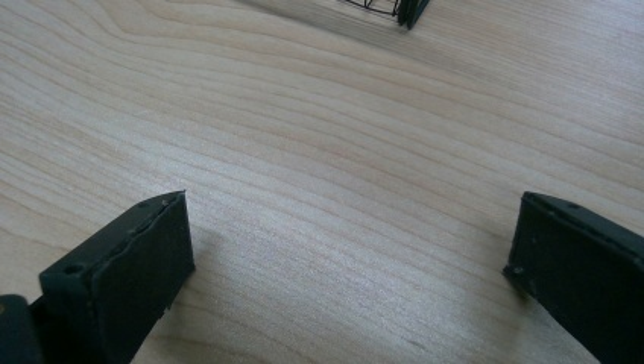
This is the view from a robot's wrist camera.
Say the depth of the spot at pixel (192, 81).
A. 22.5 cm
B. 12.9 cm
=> B
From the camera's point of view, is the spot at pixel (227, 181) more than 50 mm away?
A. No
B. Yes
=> B
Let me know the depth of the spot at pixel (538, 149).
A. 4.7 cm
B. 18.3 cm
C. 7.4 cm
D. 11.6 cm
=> D
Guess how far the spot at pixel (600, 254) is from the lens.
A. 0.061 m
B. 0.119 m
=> A
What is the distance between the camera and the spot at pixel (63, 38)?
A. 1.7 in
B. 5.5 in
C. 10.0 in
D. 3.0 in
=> B
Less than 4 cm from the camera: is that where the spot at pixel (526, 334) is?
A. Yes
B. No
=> B
